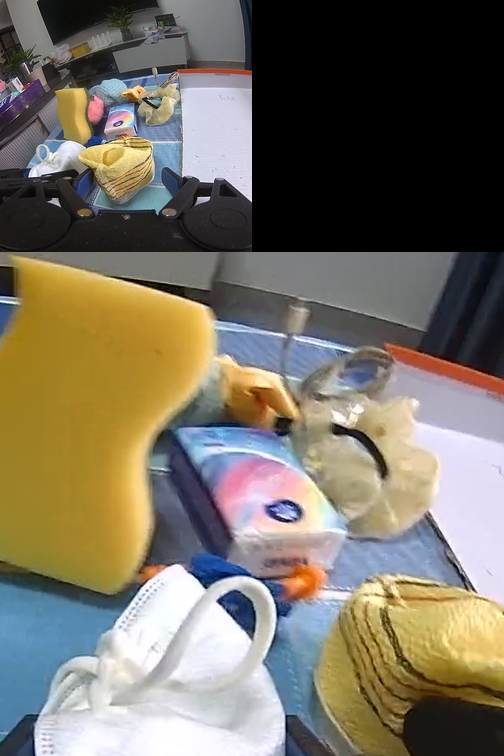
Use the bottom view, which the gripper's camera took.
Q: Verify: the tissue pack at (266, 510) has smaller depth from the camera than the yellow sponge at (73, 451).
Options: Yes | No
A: No
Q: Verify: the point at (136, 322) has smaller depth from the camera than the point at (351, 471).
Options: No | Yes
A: Yes
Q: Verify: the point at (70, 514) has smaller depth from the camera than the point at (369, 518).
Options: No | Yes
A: Yes
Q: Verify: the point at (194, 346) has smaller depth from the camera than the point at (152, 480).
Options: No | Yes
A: Yes
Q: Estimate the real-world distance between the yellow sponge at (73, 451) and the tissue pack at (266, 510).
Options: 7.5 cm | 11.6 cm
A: 7.5 cm
